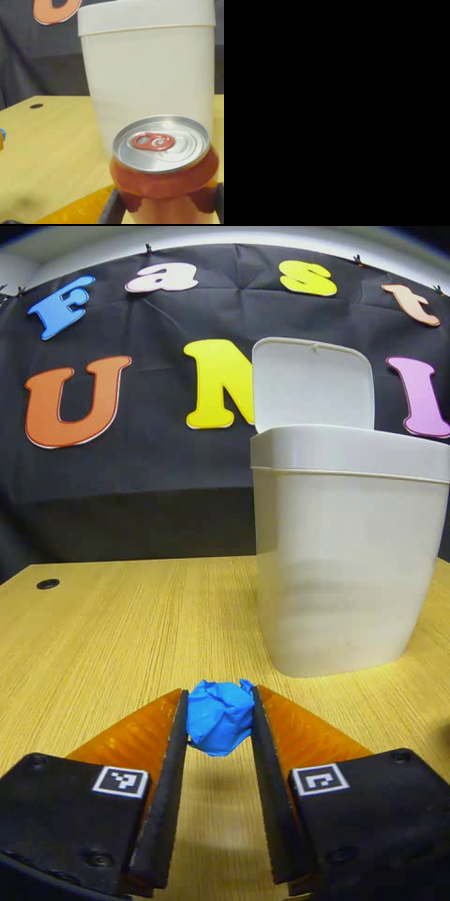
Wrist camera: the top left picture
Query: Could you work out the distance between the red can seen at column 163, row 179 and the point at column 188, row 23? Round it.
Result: 22 cm
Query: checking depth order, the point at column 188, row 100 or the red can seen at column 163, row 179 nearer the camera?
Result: the red can seen at column 163, row 179
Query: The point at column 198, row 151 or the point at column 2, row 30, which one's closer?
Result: the point at column 198, row 151
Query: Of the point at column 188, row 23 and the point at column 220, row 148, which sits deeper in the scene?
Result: the point at column 220, row 148
